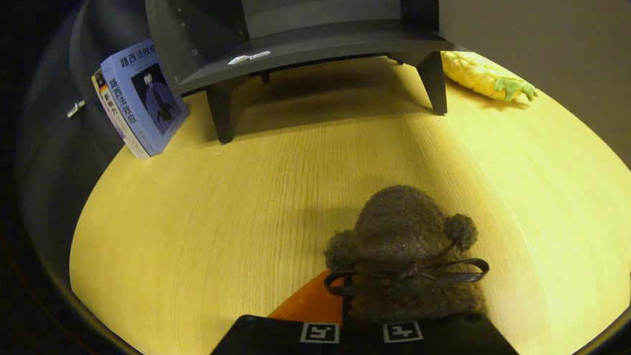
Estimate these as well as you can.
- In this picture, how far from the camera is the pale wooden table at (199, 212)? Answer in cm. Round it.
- Estimated at 28 cm.
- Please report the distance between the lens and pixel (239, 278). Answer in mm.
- About 199 mm from the camera.
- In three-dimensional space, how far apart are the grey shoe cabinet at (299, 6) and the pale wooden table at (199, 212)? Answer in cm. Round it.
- The distance is about 50 cm.
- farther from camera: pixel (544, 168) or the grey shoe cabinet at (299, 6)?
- The grey shoe cabinet at (299, 6).
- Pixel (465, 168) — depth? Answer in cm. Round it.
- Estimated at 21 cm.
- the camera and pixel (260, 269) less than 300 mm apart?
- Yes.
